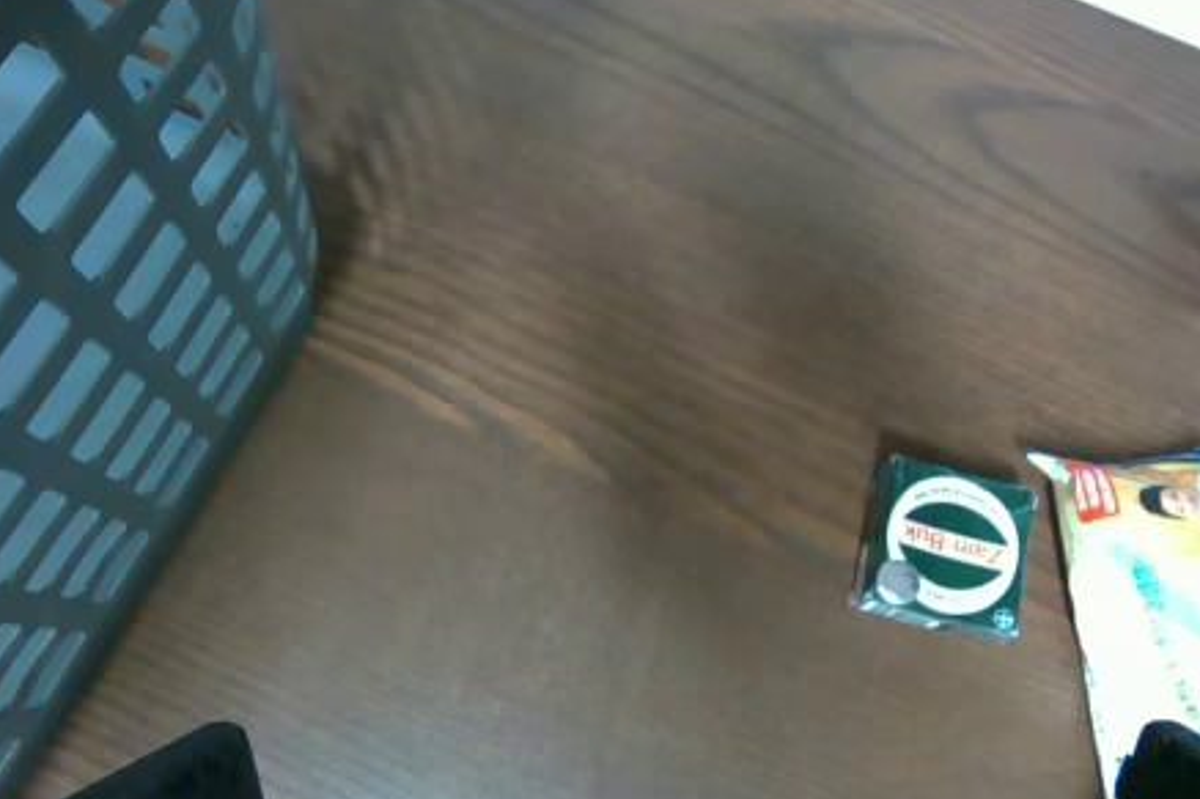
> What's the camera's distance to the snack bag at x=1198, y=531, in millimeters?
Its depth is about 341 millimeters.
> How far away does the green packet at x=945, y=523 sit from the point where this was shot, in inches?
Its depth is about 14.0 inches.
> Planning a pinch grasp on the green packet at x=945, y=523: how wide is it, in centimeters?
6.4 centimeters, roughly.
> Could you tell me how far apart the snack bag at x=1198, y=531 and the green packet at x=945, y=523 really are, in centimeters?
9.5 centimeters
